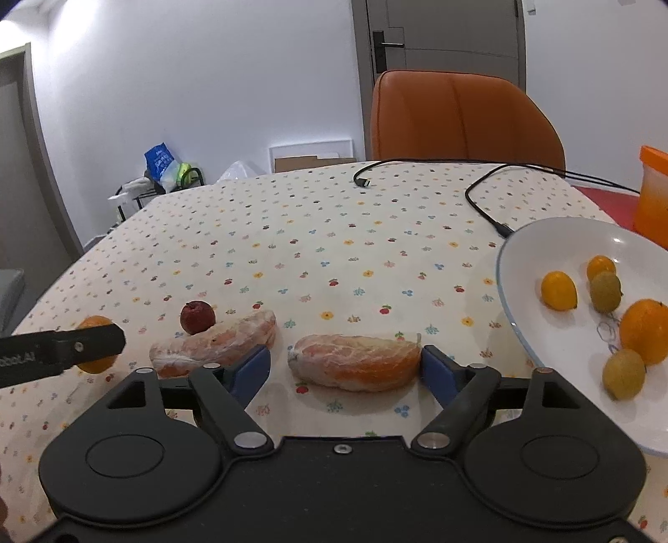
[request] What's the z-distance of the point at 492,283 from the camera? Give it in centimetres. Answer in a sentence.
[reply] Measured from the camera, the point at 492,283 is 20.7 cm away.
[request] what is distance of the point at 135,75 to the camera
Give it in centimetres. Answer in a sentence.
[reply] Looking through the camera, the point at 135,75 is about 128.9 cm away.
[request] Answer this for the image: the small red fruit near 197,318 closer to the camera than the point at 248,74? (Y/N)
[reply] Y
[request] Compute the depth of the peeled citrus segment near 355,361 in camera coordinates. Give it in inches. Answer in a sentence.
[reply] In camera coordinates, the peeled citrus segment near 355,361 has a depth of 5.5 in.
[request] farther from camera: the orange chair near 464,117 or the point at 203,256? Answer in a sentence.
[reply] Between the orange chair near 464,117 and the point at 203,256, the more distant from the lens is the orange chair near 464,117.
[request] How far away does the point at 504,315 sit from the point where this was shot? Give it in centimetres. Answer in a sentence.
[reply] The depth of the point at 504,315 is 18.0 cm.
